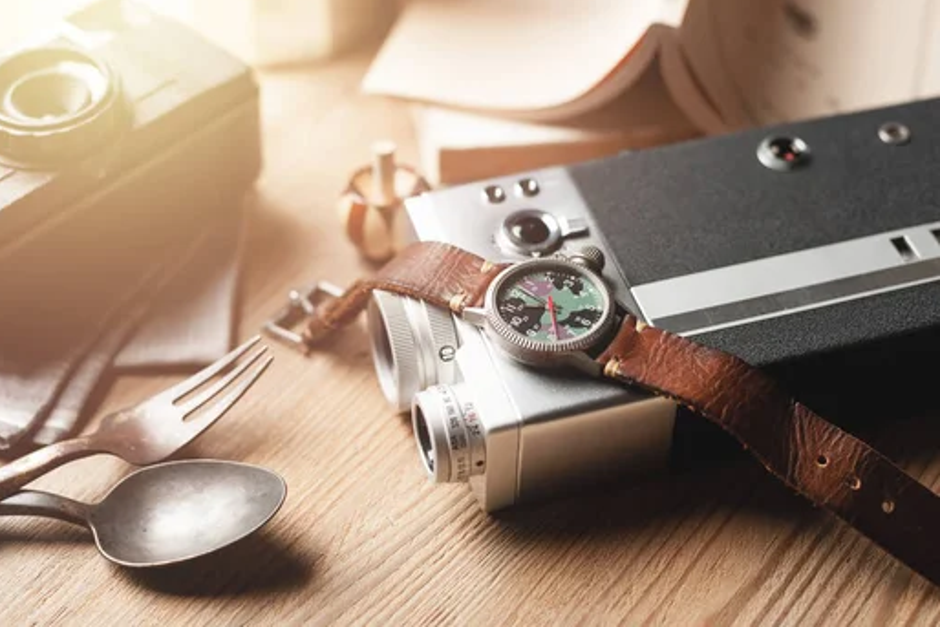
1. Compare the depth of the brass object and the silver watch case. Which is farther?
the brass object
2. Can you tell how far the camera lens barrel at (46, 106) is from the camera? Roughly is fine.
71 cm
3. How far is point (637, 134) from where the picture was taken? Roughly is fine.
76 cm
4. I'd like the distance from the camera to point (547, 231). Roughly is fine.
67 cm
5. Tell me the distance from the viewpoint to point (46, 335). Roughly is fine.
70 cm
6. What distance is point (203, 302) from the camera at? Roughly is fine.
72 cm
